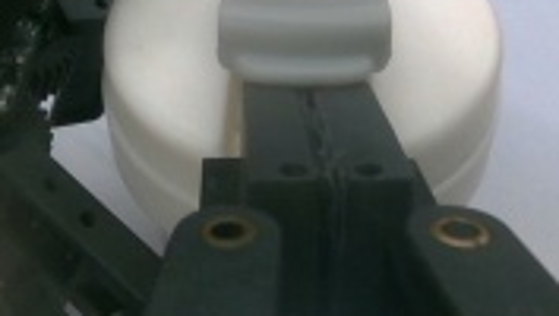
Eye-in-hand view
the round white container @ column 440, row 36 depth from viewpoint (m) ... 0.111
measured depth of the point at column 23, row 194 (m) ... 0.125
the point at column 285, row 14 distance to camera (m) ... 0.096
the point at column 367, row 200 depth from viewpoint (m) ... 0.079
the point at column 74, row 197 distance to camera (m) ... 0.130
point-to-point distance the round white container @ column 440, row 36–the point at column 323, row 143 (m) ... 0.037
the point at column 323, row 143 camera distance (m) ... 0.086
